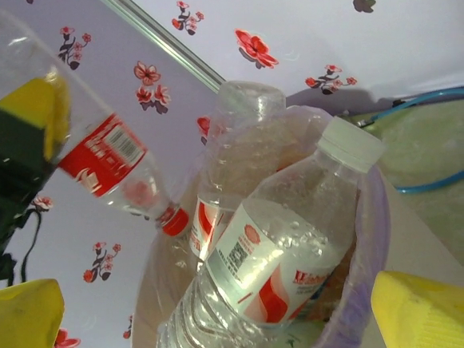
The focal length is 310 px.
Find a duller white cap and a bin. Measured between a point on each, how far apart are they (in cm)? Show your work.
Duller white cap: at (349, 143), depth ~ 16.1 cm
Bin: at (162, 284), depth ~ 32.6 cm
Gap across the image ~ 18.2 cm
Depth gap = 32.6 - 16.1 = 16.5 cm
Straight-line distance = sqrt(gap across the image**2 + depth gap**2) = sqrt(18.2**2 + 16.5**2) = 24.6 cm
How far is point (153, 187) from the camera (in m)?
0.291
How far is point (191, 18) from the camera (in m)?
0.707
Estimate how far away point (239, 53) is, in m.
0.730
